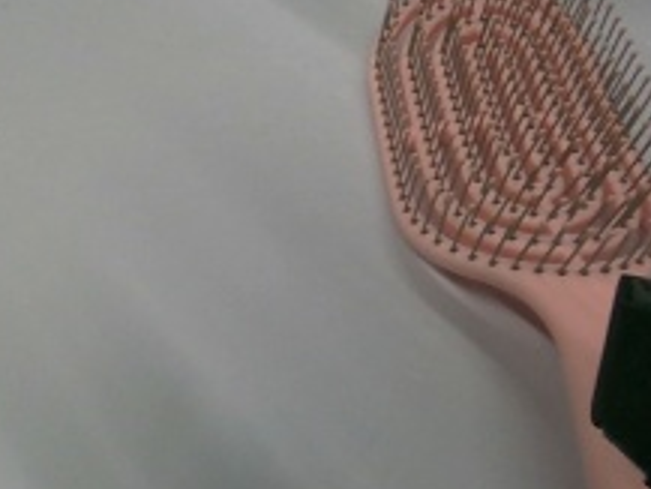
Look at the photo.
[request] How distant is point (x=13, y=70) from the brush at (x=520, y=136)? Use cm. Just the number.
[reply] 17.1
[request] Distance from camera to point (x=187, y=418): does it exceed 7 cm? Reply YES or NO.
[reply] YES.
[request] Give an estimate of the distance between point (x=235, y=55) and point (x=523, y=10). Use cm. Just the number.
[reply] 9.4
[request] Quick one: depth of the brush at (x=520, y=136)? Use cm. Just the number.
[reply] 19.4
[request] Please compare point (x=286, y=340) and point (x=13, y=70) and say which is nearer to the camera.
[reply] point (x=286, y=340)
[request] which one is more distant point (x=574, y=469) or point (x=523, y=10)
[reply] point (x=523, y=10)
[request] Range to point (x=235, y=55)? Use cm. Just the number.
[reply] 22.7
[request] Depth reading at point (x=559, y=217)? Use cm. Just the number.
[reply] 17.4
